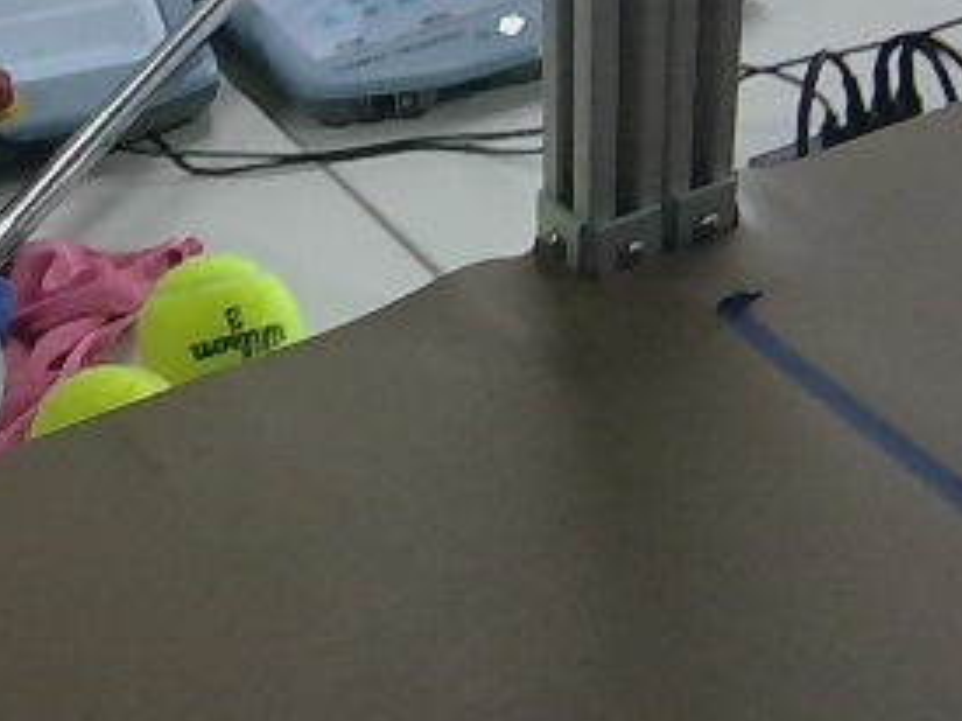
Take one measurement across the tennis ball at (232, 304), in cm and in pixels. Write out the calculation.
Actual size ≈ 6.4 cm
Endpoints: (138, 342), (284, 284)
Apparent size = √((284 - 138)² + (342 - 284)²) = 157 px
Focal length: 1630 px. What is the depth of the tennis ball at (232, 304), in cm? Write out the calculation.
Depth = focal length · actual size / apparent size = 1630 · 6.4 / 157 = 66.4 cm
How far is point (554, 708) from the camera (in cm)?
41.6
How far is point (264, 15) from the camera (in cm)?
94.0
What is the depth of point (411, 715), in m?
0.419
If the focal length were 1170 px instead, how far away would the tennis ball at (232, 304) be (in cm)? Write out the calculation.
Depth = focal length · actual size / apparent size = 1170 · 6.4 / 157 = 47.7 cm
